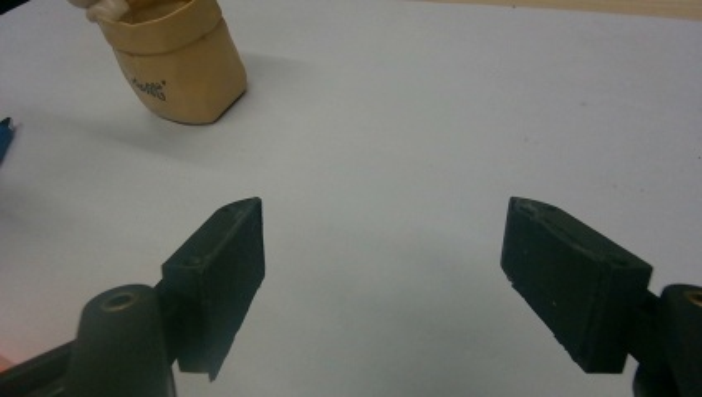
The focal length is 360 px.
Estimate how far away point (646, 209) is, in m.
0.18
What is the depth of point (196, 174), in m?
0.23
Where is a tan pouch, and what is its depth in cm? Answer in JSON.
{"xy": [179, 60], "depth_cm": 22.3}
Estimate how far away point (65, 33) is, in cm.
40.4
